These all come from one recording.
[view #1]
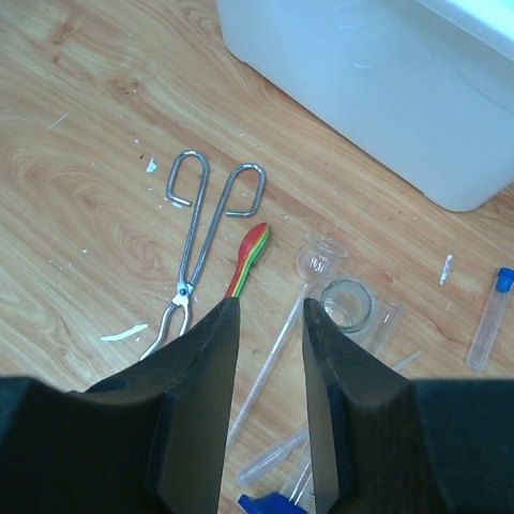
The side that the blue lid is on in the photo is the right.
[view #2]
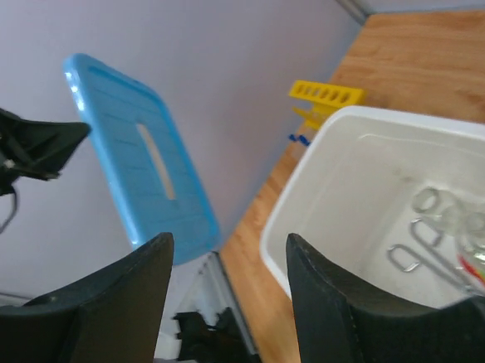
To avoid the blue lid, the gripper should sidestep right.
